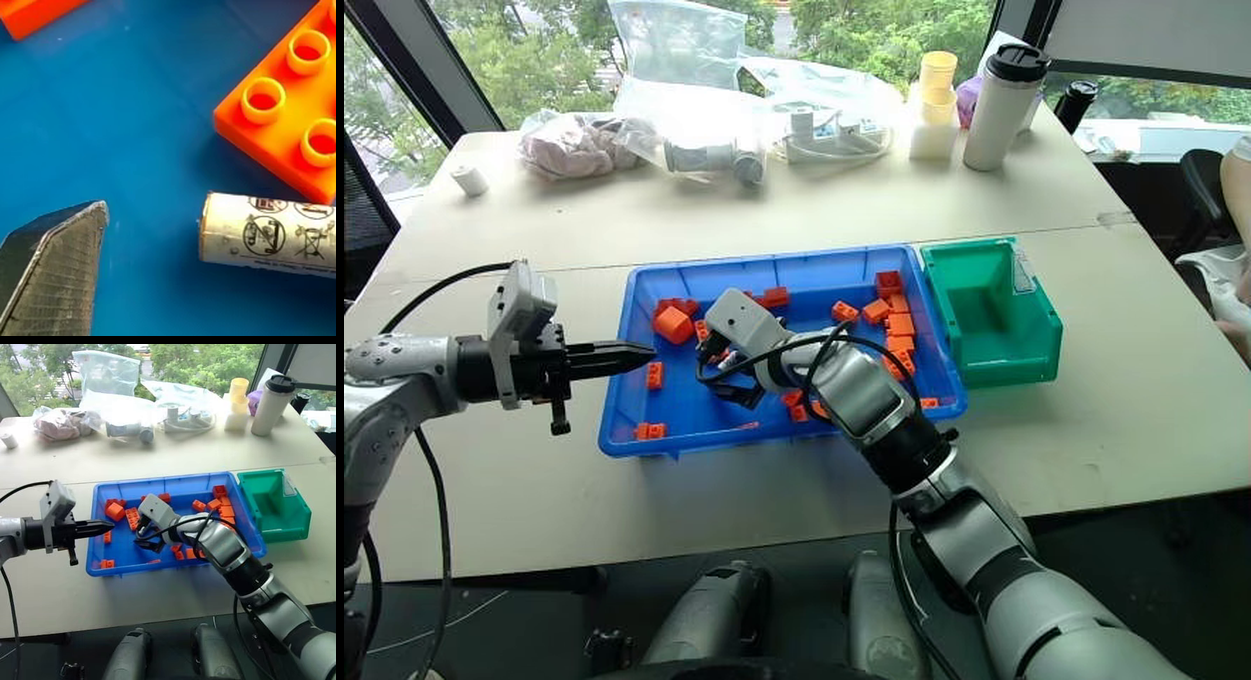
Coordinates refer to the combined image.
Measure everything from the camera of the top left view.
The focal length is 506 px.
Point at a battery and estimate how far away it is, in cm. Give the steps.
Pixel: (330, 241)
Endpoints: (326, 276), (334, 207)
Size in pixels = √((334 − 326)² + (276 − 207)²) = 69 px
True size ≈ 1.3 cm
Distance from the camera = focal length × true size ÷ size in pixels = 506 × 1.3 ÷ 69 = 9.5 cm
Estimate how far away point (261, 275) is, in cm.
10.6
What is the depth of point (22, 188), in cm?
11.9
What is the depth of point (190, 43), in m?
0.132
